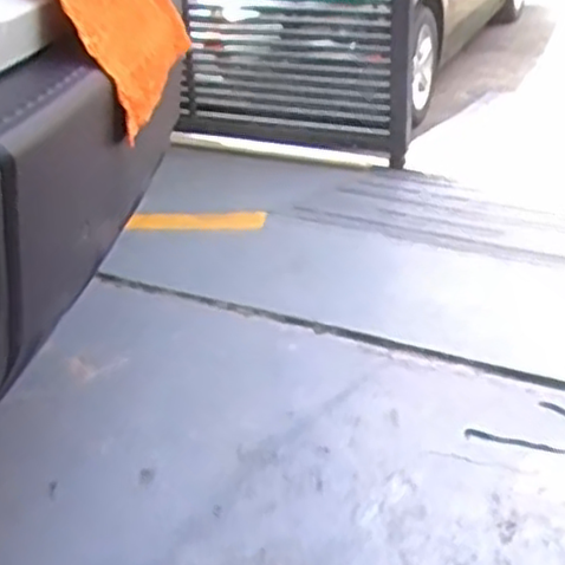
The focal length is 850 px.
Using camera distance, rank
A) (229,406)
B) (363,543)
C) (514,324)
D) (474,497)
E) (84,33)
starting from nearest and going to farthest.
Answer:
1. (84,33)
2. (363,543)
3. (474,497)
4. (229,406)
5. (514,324)

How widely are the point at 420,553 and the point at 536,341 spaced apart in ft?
3.217

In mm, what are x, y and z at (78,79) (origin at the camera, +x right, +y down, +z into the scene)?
(-200, -199, 813)

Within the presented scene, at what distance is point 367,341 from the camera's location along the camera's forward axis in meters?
2.205

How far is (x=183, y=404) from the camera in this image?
5.936ft

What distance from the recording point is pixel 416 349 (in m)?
2.190

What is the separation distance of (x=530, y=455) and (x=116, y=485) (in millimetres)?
786

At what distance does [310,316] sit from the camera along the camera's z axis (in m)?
2.362

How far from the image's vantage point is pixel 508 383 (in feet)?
6.541

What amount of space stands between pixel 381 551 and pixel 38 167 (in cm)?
94.2

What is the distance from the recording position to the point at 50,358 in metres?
1.954

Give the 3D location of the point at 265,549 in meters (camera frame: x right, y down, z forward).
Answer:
(-0.029, 0.429, 1.398)

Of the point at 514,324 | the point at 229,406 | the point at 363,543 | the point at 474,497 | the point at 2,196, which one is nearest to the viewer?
the point at 2,196

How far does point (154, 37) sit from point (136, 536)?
0.817m

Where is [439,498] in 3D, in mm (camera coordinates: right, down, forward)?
(279, 384, 1554)

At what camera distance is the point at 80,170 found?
0.823 metres

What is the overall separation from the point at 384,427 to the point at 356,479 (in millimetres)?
210

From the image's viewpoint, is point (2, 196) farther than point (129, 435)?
No

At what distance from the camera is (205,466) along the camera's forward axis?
1617 millimetres

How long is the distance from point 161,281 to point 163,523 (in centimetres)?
115.4

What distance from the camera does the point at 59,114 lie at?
760mm

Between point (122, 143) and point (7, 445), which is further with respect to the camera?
point (7, 445)

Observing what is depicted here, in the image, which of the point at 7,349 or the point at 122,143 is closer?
the point at 7,349
